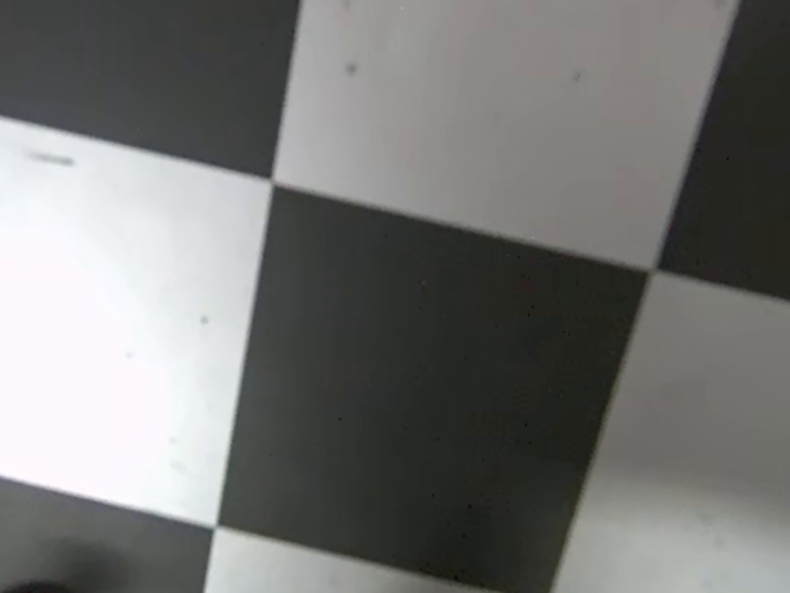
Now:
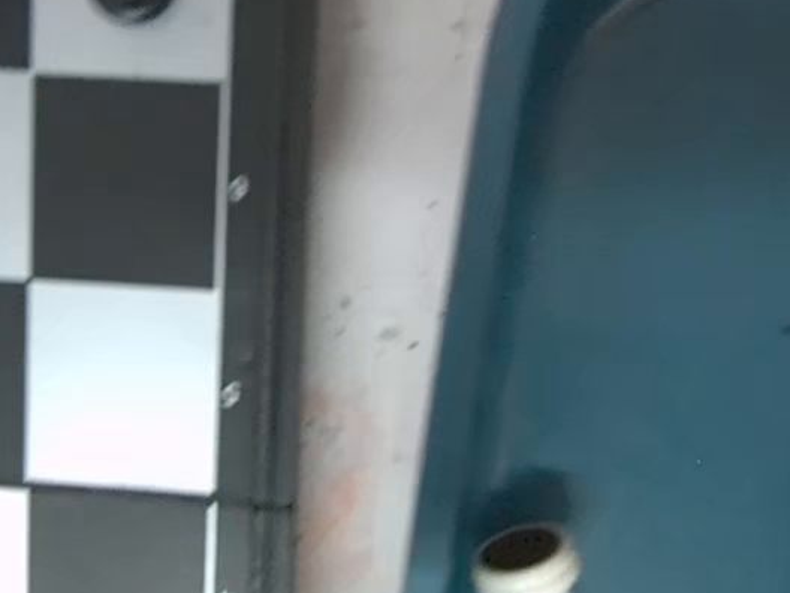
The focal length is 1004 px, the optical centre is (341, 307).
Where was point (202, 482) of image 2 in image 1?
out of view
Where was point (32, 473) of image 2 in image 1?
out of view
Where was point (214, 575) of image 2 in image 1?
out of view
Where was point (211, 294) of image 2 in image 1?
out of view
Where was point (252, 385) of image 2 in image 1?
out of view
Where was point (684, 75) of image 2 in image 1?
out of view
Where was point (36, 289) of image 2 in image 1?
out of view
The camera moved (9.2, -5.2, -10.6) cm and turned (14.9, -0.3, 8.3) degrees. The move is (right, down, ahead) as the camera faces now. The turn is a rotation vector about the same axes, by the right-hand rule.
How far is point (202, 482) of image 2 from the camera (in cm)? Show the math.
In image 1: out of view, so can't triangulate
Estimated depth ≈ 18.9 cm
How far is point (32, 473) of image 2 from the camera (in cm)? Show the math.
In image 1: out of view, so can't triangulate
Estimated depth ≈ 19.1 cm
